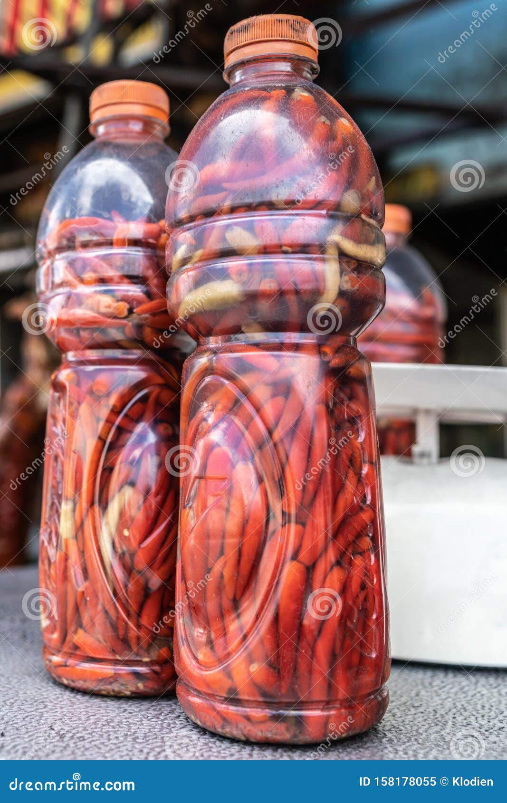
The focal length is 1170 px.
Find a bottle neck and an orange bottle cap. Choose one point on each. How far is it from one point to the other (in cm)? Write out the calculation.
Bottle neck: pixel (272, 70), depth ≈ 40.4 cm
Orange bottle cap: pixel (271, 38), depth ≈ 39.9 cm
Difference across the image ≈ 1.0 cm
Depth difference = 40.4 - 39.9 = 0.5 cm
Straight-line distance = √(difference across the image² + depth difference²) = √(1.0² + 0.5²) = 1.1 cm
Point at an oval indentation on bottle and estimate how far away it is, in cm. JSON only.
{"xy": [228, 523], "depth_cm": 38.0}
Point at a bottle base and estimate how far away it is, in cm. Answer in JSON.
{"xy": [283, 717], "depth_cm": 37.0}
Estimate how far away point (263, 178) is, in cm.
37.9
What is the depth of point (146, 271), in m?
0.434
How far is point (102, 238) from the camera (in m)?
0.435
